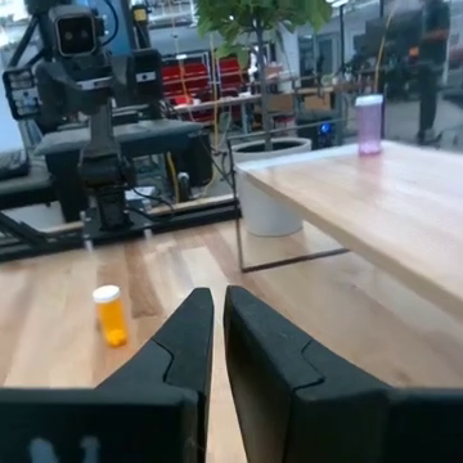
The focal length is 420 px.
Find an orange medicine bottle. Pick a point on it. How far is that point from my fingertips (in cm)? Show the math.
Where the fingertips would meet: at (218, 304), depth ≈ 10.9 cm
Orange medicine bottle: at (106, 293), depth ≈ 42.4 cm
Ahead = object depth − fingertip depth = 42.4 − 10.9 = 31.5 cm
Right of the fingertips ≈ -8.4 cm
Down from the fingertips ≈ 4.3 cm
Straight-line distance = √(ahead² + right² + down²) = √(31.5² + (-8.4)² + 4.3²) = 32.9 cm
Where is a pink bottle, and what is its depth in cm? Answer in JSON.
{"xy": [369, 103], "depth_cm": 45.3}
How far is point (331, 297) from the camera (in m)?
0.476
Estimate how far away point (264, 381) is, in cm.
6.9
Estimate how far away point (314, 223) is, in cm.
31.2
